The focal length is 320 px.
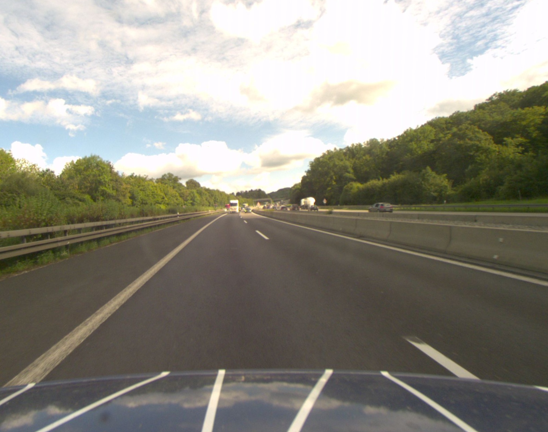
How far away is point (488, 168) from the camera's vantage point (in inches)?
2391

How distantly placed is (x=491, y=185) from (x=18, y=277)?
63354 millimetres

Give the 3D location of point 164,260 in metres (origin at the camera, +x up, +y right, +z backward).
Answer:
(-1.49, -3.74, -10.12)

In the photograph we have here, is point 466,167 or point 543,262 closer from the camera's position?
point 543,262

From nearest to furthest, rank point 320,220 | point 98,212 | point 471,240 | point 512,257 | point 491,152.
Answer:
point 512,257, point 471,240, point 98,212, point 320,220, point 491,152

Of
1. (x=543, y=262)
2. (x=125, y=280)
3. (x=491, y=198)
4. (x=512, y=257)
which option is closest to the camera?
(x=125, y=280)

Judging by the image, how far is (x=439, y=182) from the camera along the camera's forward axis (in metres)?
64.4

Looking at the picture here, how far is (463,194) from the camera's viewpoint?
194 feet

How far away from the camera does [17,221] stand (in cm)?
896

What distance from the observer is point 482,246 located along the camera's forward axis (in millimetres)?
9331

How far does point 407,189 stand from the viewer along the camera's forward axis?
72980 mm

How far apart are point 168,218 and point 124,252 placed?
21069 millimetres

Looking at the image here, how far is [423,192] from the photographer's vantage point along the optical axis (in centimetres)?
6735

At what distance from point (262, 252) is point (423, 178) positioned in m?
63.1

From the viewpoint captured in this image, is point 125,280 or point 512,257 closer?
point 125,280

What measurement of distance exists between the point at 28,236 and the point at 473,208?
1768 inches

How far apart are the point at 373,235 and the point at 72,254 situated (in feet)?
43.1

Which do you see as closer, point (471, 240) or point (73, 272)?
point (73, 272)

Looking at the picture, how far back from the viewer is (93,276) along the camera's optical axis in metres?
7.56

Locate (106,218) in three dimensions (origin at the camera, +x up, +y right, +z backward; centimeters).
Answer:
(-13, -871, -1514)

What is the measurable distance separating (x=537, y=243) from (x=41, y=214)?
43.9 ft

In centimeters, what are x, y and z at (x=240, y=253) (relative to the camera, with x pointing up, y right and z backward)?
(-136, -133, -1155)

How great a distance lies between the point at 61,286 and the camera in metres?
6.55
